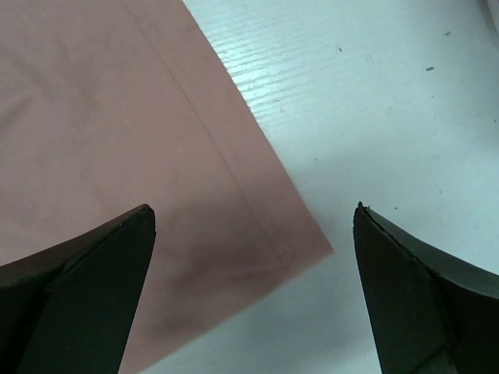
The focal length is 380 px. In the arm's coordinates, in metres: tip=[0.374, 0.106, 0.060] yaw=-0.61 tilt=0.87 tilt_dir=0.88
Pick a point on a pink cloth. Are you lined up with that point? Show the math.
Pink cloth: at (103, 108)
Where the gripper would land if it went straight down: (248, 203)
Offset right in the image ≈ -0.073 m
Offset up in the image ≈ 0.048 m
Image right, in the arm's axes = (cos(yaw), sin(yaw)) = (cos(-0.61), sin(-0.61)) = (0.820, -0.573)
Image up, in the arm's axes = (-sin(yaw), cos(yaw)) = (0.573, 0.820)
Move = offset right × image right + offset up × image up = -0.073 × (0.820, -0.573) + 0.048 × (0.573, 0.820) = (-0.032, 0.081) m
Target = tip + move = (0.374, 0.106) + (-0.032, 0.081) = (0.342, 0.187) m
Distance to move = √((-0.032)² + 0.081²) = 0.087 m
Lined up (within 0.02 m)? 0.087 ≥ 0.02, so no
